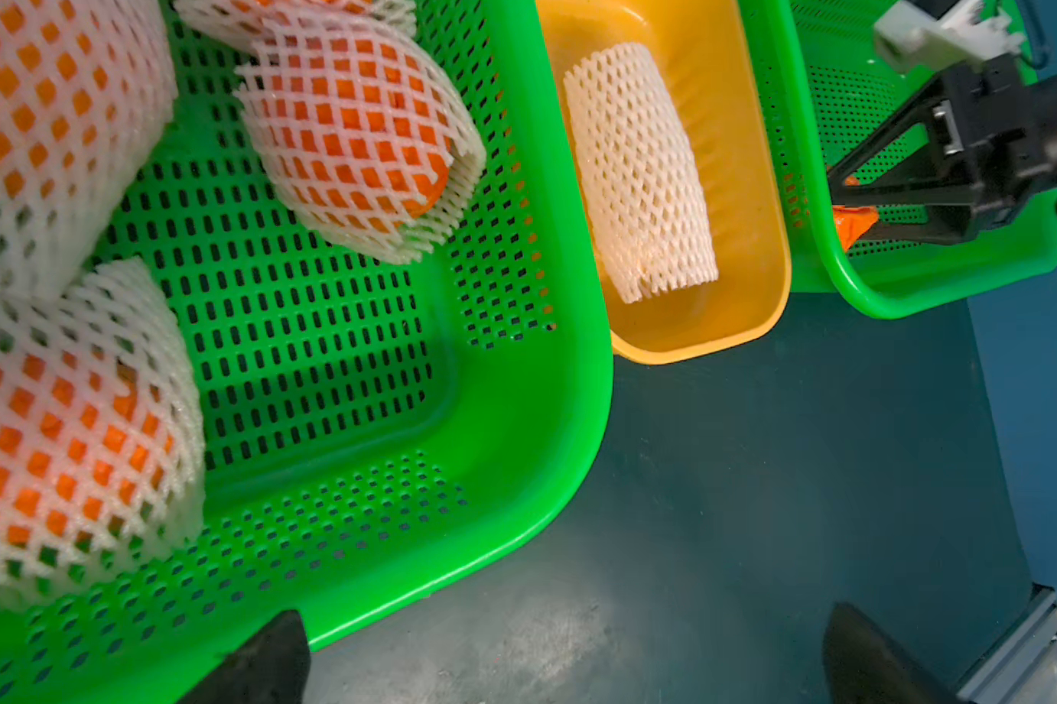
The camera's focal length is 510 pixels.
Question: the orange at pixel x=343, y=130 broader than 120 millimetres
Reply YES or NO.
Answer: NO

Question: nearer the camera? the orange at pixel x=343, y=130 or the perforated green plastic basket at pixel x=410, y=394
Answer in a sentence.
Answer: Comparing how far the orange at pixel x=343, y=130 and the perforated green plastic basket at pixel x=410, y=394 are from the camera, the nearer is the orange.

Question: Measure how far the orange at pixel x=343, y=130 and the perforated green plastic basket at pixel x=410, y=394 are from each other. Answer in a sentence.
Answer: Taking depth into account, the orange at pixel x=343, y=130 and the perforated green plastic basket at pixel x=410, y=394 are 122 millimetres apart.

